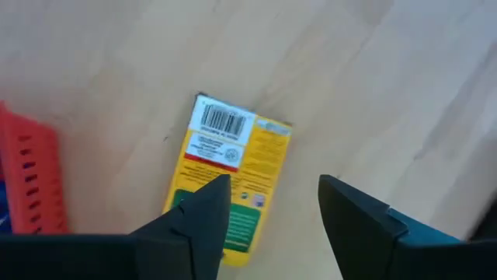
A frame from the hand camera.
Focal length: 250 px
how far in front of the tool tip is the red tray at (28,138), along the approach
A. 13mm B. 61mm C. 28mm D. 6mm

C.

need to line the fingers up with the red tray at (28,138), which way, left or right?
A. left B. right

A.

